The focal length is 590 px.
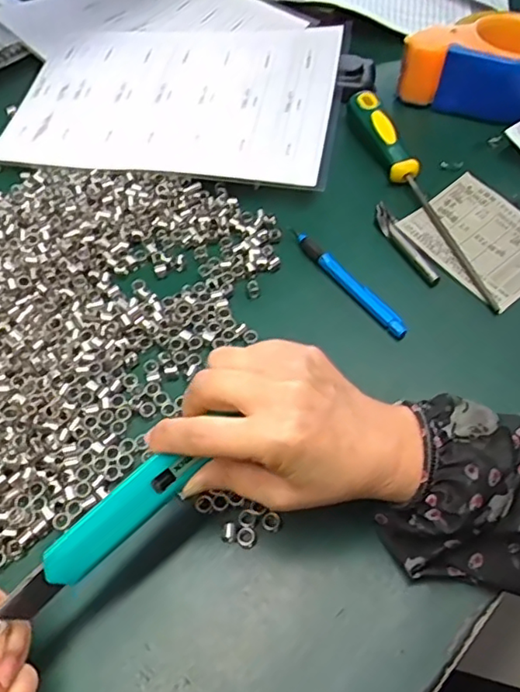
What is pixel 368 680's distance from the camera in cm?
31.5

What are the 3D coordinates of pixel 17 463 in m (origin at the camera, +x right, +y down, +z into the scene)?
(-0.152, 0.074, 0.370)

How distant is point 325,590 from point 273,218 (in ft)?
0.95

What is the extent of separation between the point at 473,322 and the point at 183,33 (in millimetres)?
435

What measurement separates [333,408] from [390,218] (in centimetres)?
24.6

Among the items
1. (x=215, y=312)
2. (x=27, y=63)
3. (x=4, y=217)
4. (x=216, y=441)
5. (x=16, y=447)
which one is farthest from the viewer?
(x=27, y=63)

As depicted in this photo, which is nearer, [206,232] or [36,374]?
[36,374]

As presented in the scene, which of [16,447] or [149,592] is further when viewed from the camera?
[16,447]

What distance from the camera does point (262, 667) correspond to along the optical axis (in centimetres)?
31.9

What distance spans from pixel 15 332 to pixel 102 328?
60 millimetres

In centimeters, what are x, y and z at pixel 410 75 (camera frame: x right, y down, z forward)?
(14.3, -25.8, 55.7)

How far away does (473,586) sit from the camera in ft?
1.10

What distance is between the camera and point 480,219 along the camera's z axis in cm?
48.6

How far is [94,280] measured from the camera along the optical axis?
1.502 feet

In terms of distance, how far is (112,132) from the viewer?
53.5cm

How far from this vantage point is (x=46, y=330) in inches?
16.77

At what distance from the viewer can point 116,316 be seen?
0.44m

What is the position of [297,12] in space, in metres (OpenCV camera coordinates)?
(0.039, -0.349, 0.613)

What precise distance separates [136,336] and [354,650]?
246mm

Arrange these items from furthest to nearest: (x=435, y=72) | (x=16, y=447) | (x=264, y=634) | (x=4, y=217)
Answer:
(x=435, y=72) > (x=4, y=217) > (x=16, y=447) > (x=264, y=634)

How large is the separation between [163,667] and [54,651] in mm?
61

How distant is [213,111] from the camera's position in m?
0.54
